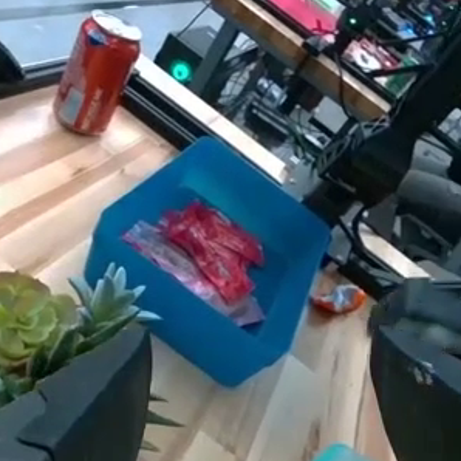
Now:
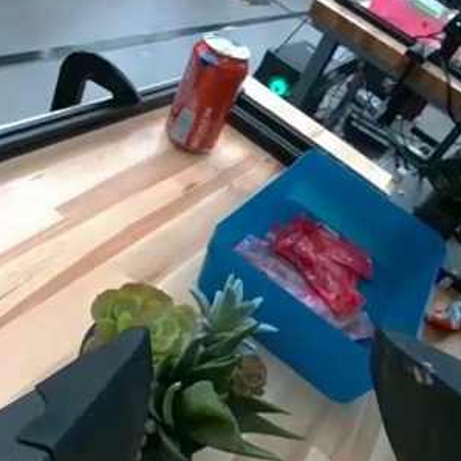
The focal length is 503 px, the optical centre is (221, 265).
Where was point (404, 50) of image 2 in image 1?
[301, 42]
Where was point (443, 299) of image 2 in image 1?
[328, 283]
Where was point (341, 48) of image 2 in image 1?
[242, 36]
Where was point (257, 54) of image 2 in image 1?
[157, 36]
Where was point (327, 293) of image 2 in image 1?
[217, 279]
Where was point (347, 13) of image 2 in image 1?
[247, 1]
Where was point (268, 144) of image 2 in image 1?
[163, 129]
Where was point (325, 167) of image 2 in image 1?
[219, 154]
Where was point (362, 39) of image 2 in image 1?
[261, 28]
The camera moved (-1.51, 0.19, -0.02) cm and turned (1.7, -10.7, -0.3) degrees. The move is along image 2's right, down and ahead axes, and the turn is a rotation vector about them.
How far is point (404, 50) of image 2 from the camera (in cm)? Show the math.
Same point in image 1: (301, 42)
Lens distortion: small
Without the rotation = (301, 42) rotated by (-1.7, 10.7, 0.3) degrees = (401, 50)
Disparity in x = 401 - 404 = -3 px, too small to triangulate
Estimated depth ~ 150.5 cm
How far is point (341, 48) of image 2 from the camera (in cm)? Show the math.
Same point in image 1: (242, 36)
Lens distortion: small
Without the rotation = (242, 36) rotated by (-1.7, 10.7, 0.3) degrees = (338, 49)
Disparity in x = 338 - 341 = -3 px, too small to triangulate
Estimated depth ~ 170.7 cm
